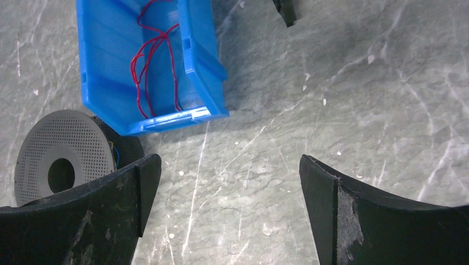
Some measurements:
Measured sideways from the fingers, the position of the dark grey perforated plastic spool @ (66, 136) is 247 mm left.
Horizontally, the blue bin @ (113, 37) is offset from the gripper to the left.
Moving straight along its axis, the tool tip reaches the level of the dark grey perforated plastic spool @ (66, 136) after 135 mm.
